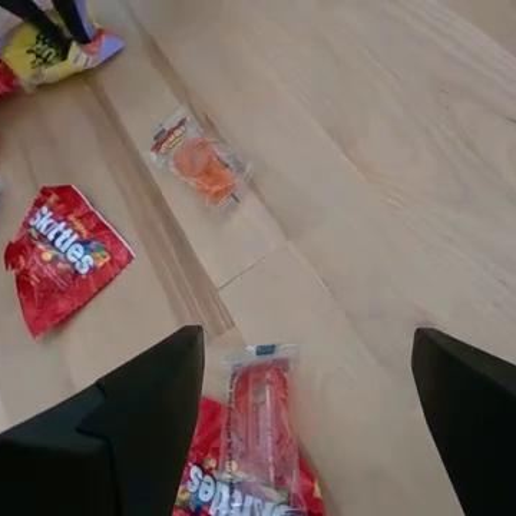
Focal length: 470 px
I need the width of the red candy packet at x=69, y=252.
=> I'd say 6.1 cm.
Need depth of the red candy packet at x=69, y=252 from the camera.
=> 26.5 cm, roughly.
